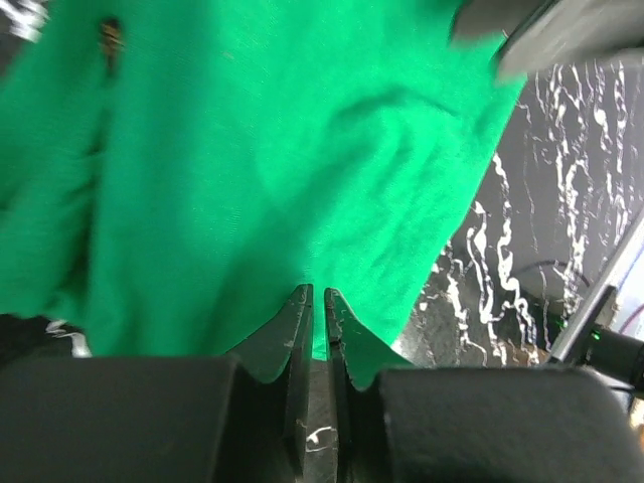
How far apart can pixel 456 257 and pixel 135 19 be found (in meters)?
0.256

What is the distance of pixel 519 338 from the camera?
42.2cm

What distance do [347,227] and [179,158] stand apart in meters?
0.090

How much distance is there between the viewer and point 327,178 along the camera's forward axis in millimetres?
180

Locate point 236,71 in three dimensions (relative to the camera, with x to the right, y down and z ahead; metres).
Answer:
(-0.032, -0.064, 0.143)

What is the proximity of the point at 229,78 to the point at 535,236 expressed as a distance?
0.353 meters

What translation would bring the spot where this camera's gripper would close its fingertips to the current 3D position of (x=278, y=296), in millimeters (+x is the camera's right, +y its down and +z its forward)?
(-19, 4, 33)

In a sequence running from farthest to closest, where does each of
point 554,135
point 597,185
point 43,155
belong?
point 597,185 → point 554,135 → point 43,155

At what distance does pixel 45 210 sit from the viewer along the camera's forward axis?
124mm

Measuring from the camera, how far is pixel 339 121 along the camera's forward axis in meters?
0.177

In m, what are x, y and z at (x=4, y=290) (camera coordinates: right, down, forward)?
(-0.101, 0.014, 0.123)

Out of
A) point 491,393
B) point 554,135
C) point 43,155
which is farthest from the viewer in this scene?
point 554,135

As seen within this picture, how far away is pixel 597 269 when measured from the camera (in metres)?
0.544

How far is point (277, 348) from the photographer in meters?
0.087

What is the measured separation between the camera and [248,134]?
0.153 metres

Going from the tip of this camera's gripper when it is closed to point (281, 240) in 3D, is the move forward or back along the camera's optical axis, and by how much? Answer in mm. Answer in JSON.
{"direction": "forward", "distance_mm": 27}

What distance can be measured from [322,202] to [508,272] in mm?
260

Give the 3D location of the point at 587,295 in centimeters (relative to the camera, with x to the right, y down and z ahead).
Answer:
(36.7, 7.0, 54.0)

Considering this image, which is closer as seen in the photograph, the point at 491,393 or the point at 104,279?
the point at 491,393

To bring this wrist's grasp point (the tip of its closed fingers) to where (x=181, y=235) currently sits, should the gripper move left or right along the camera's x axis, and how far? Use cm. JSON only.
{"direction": "left", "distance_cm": 5.2}

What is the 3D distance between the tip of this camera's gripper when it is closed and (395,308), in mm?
100

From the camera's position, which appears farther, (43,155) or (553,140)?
(553,140)

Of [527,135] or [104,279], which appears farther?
[527,135]

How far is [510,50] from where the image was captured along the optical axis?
147mm

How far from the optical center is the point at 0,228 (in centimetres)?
11.9

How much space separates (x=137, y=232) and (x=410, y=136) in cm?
13.8

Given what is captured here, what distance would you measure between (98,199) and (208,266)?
0.152ft
